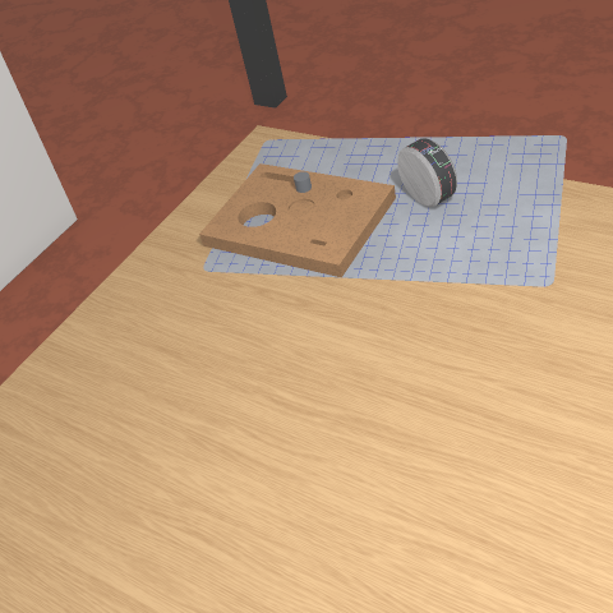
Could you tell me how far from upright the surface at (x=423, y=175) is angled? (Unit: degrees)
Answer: 1
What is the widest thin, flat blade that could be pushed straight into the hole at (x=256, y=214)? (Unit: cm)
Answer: 5
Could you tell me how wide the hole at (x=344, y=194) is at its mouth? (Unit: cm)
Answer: 2
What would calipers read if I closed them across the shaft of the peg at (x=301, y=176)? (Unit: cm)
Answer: 2
